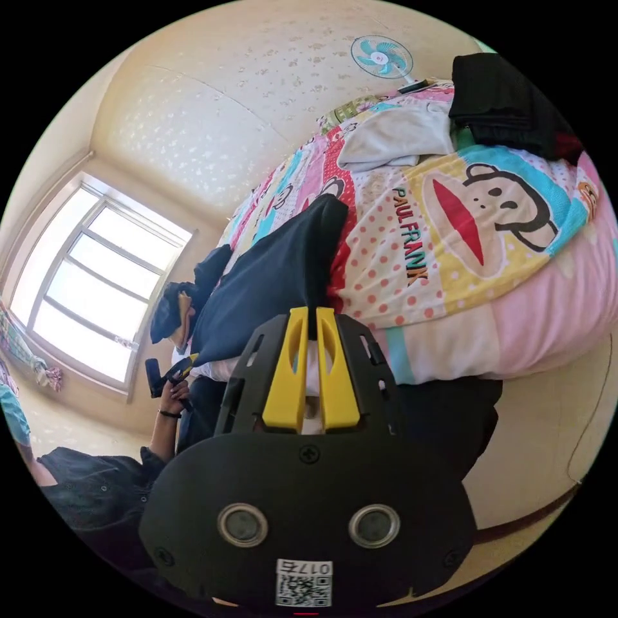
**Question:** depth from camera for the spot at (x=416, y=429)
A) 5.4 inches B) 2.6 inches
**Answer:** A) 5.4 inches

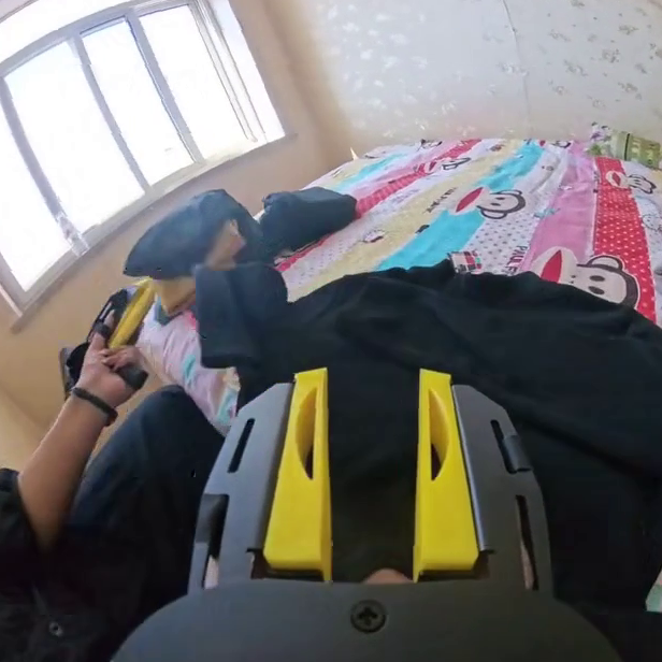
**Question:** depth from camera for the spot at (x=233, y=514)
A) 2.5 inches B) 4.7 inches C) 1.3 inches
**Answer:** A) 2.5 inches

